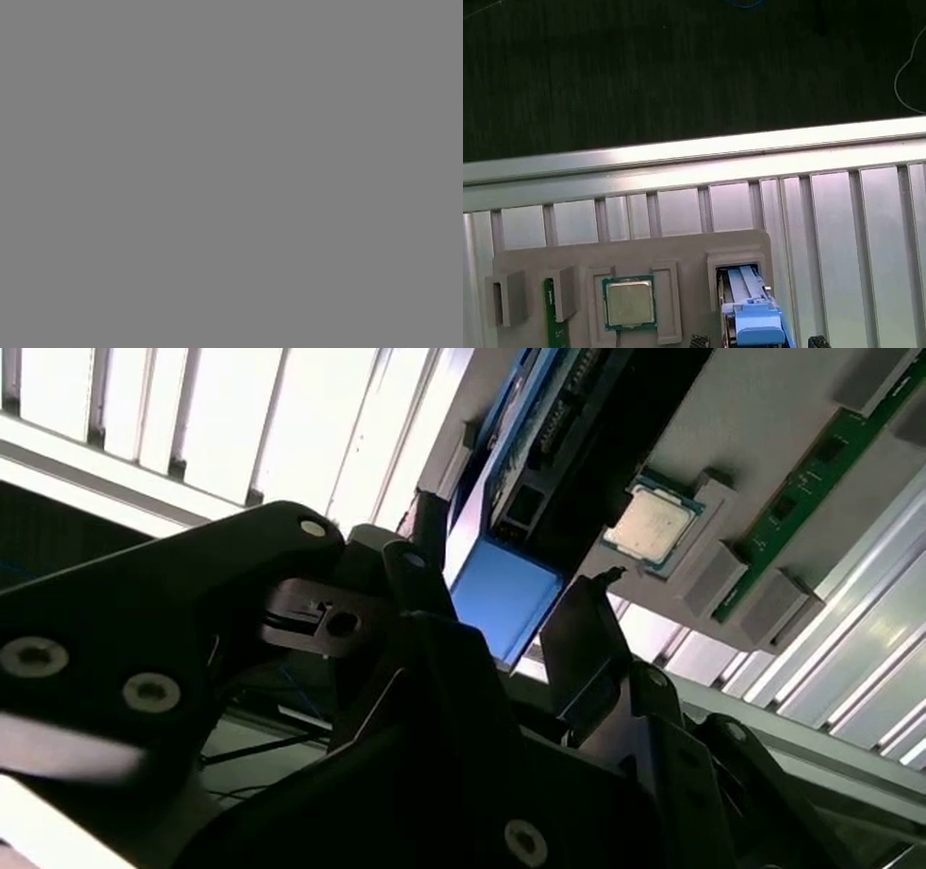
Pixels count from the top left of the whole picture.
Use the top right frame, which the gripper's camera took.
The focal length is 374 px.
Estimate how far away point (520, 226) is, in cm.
28.0
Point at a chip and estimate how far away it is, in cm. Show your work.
Location: (629, 304)
Edges: (627, 277), (631, 330)
Size in pixels = √((631 - 627)² + (330 - 277)²) = 53 px
Real size ≈ 3.8 cm
Distance = focal length × real size / size in pixels = 374 × 3.8 / 53 = 26.8 cm
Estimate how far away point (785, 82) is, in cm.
111.8
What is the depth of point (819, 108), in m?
1.12
